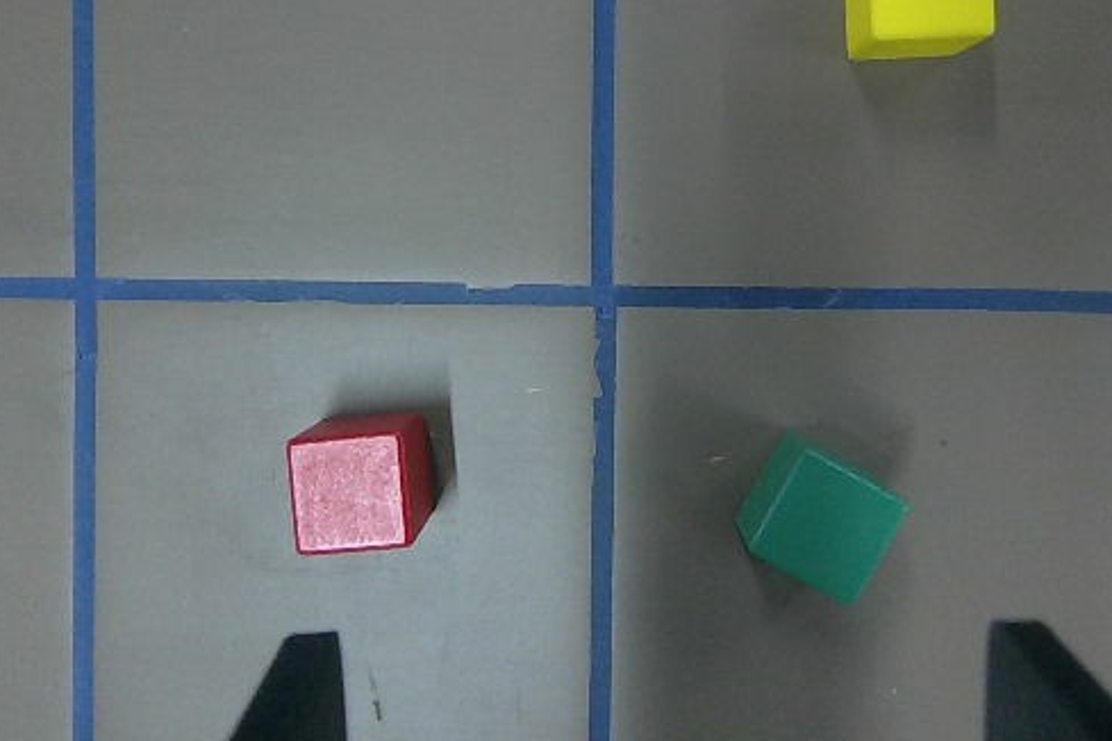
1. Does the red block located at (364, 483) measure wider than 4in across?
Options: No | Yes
No
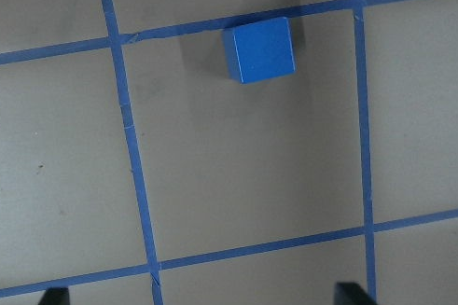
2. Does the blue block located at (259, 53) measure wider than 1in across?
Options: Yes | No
Yes
